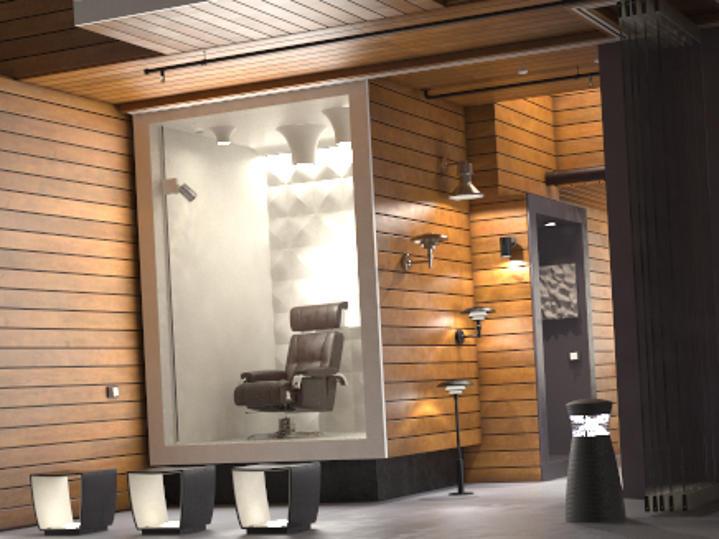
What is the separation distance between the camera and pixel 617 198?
31.8ft

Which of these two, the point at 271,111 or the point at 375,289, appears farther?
the point at 271,111

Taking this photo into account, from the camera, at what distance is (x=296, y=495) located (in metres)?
8.52

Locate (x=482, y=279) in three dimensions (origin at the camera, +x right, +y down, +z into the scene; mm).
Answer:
(998, 81, 11833)

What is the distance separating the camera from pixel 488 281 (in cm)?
1181

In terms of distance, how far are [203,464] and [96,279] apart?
1.62 m

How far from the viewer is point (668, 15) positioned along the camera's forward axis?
8.58m

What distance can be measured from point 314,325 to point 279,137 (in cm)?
157

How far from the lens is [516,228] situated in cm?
1171

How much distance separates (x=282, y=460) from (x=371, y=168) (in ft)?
7.25

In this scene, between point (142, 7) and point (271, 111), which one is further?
point (271, 111)

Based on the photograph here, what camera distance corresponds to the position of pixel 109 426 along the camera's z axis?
35.6ft

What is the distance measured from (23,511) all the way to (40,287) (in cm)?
155

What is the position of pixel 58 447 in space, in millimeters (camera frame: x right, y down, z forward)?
(-2101, 1251, 10323)

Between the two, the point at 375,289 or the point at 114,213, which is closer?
the point at 375,289

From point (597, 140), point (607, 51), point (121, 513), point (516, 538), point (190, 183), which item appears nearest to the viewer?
point (516, 538)

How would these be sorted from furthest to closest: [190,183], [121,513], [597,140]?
[597,140], [190,183], [121,513]

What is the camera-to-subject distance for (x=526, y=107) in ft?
41.0

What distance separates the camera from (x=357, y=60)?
33.1 feet

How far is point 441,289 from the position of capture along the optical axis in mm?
11301

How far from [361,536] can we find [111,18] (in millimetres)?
3361

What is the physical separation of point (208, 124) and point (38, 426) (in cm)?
274

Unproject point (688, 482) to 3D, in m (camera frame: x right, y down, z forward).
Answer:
(1.89, 1.22, 8.25)
